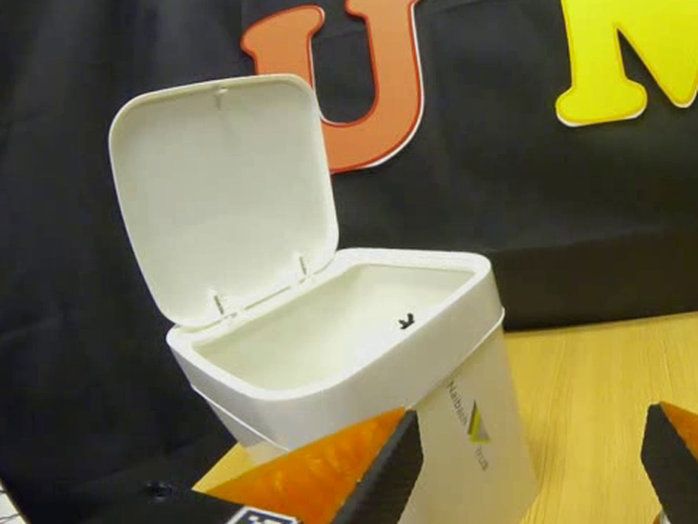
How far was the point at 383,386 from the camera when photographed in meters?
0.235

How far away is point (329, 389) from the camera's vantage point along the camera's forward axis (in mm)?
218

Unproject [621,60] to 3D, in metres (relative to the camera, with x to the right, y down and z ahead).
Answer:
(0.297, -0.270, 0.421)

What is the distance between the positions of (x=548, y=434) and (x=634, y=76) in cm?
49.2

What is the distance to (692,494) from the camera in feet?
0.253

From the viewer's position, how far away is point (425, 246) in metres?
0.629

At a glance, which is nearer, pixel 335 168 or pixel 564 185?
pixel 564 185

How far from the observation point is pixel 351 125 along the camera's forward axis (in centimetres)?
61.7

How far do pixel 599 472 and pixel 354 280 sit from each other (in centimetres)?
32.9

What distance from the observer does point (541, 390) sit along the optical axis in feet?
1.781

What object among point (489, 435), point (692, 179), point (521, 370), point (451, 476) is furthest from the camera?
point (521, 370)

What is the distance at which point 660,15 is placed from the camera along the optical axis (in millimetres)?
377

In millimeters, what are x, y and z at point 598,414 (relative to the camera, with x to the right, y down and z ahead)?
(272, 211, 461)

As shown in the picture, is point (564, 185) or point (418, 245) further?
point (418, 245)

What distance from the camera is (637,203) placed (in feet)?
1.569

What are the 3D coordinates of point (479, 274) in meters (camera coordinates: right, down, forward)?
(0.087, 0.010, 0.305)

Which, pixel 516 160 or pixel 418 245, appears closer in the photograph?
pixel 516 160

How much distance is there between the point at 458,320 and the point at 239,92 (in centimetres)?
25.6

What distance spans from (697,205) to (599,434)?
342 mm

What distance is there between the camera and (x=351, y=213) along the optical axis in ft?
2.159

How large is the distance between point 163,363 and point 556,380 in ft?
2.333

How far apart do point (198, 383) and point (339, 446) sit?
0.213m

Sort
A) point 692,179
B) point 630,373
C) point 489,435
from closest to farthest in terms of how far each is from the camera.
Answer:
point 489,435
point 692,179
point 630,373
